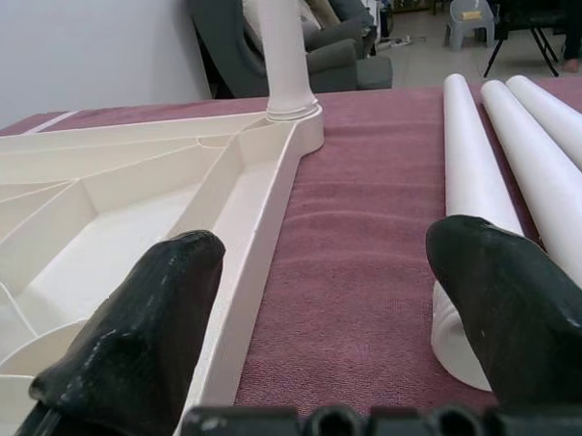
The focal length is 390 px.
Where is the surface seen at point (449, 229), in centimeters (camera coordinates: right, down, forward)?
(3.9, 0.3, 9.5)

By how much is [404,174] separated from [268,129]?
4.82 inches

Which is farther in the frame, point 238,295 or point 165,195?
point 165,195

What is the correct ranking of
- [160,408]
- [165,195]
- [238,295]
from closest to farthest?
[160,408] < [238,295] < [165,195]

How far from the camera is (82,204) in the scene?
0.996 feet

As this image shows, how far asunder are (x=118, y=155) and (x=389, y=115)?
0.28 meters

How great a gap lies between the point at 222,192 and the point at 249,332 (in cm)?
13.7

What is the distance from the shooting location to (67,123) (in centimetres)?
52.4

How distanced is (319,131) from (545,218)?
0.679ft

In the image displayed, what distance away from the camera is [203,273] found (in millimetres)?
87

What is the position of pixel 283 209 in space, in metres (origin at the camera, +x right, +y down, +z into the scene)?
(-0.005, -0.006, 0.273)

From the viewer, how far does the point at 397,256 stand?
22.7cm

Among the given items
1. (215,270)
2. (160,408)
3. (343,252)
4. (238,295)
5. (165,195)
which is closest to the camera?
(160,408)

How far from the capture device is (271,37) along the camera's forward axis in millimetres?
321

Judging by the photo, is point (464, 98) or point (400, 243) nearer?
point (400, 243)

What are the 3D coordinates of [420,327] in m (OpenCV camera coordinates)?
(0.059, 0.050, 0.178)

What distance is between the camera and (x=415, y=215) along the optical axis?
0.857 feet

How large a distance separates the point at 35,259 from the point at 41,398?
23.3 cm

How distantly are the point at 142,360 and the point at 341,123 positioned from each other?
0.38 meters

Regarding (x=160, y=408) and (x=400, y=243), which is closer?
(x=160, y=408)

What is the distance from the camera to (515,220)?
0.18m

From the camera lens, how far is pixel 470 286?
84 mm

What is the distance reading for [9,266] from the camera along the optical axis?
0.24 metres
